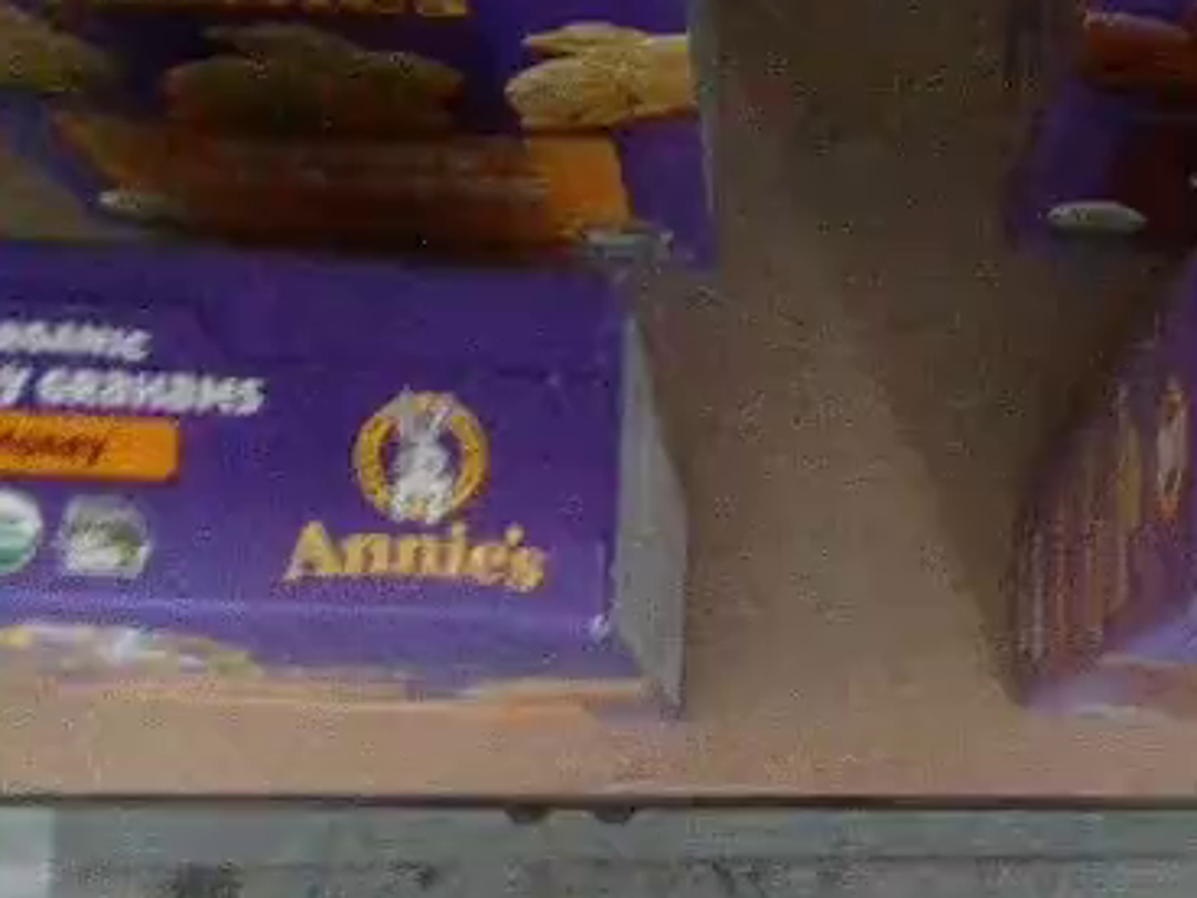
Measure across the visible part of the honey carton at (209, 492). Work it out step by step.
True span ≈ 4.8 cm
Edges: (201, 634), (225, 251)
Apparent span = √((225 - 201)² + (634 - 251)²) = 384 px
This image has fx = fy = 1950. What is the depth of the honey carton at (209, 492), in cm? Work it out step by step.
Distance = focal length × true span / apparent span = 1950 × 4.8 / 384 = 24.4 cm
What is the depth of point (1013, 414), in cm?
45.6
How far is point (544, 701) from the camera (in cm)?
35.7
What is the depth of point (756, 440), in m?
0.451
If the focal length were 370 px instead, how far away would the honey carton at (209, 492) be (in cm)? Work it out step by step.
Distance = focal length × true span / apparent span = 370 × 4.8 / 384 = 4.6 cm
